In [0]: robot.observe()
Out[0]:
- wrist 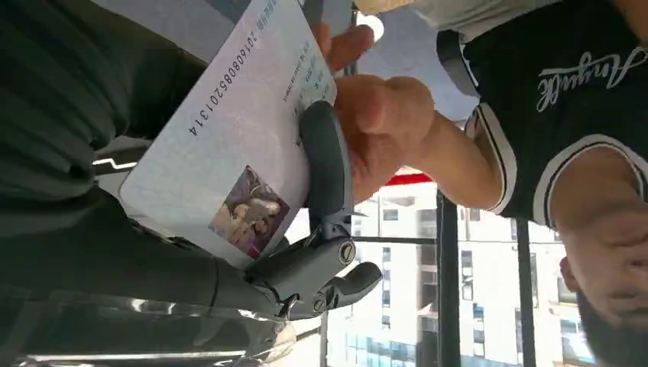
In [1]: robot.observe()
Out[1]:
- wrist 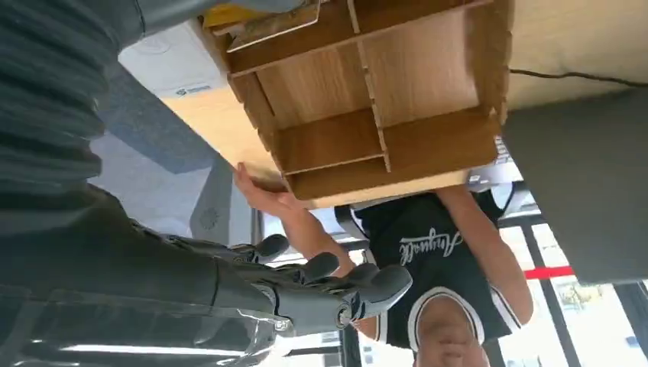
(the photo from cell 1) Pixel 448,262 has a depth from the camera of 3 feet.
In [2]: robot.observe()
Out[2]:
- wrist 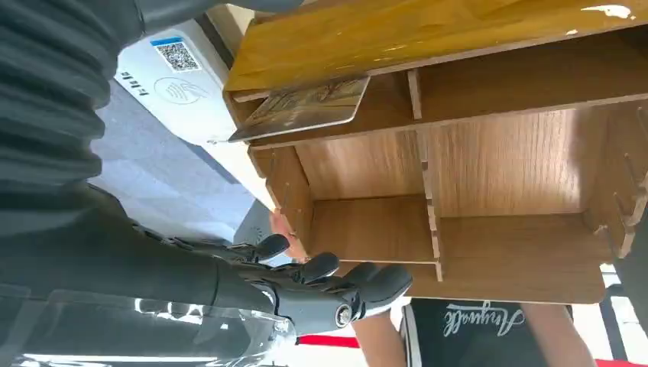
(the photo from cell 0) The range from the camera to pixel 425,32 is 6 feet.
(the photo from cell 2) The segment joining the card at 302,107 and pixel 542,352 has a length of 3 feet.
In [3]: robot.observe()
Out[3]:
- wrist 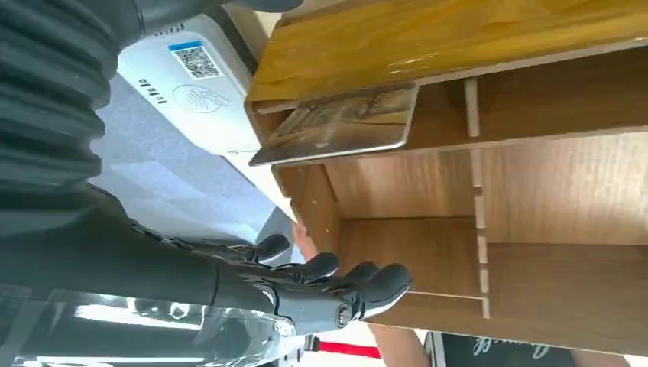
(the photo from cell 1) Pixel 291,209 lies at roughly 2 feet from the camera.
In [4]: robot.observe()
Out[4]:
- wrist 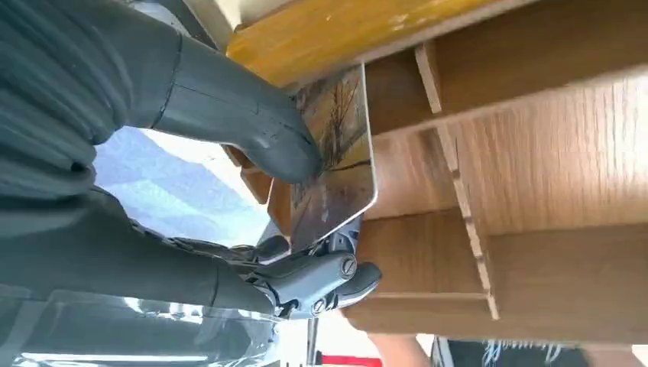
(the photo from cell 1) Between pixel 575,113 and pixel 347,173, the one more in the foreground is pixel 347,173.
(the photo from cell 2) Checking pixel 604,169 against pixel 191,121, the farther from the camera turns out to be pixel 191,121.
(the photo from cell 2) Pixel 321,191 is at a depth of 1 foot.
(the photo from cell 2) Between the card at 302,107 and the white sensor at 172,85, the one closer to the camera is the card.
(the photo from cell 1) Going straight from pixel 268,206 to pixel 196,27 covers 1 foot.
